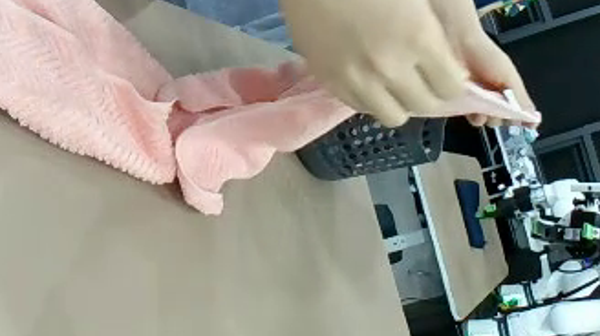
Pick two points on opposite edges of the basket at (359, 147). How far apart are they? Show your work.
Real size ≈ 23.3 cm
Edges: (299, 156), (443, 130)
Size in the image = √((443 − 299)² + (156 − 130)²) = 146 px
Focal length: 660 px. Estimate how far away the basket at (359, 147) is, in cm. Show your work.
Distance = focal length × real size ÷ size in the image = 660 × 23.3 ÷ 146 = 105.3 cm
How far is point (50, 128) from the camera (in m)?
0.55
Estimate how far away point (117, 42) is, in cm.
66.6
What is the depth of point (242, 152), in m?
0.73
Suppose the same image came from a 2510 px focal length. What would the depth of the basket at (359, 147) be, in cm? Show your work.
Distance = focal length × real size ÷ size in the image = 2510 × 23.3 ÷ 146 = 400.6 cm
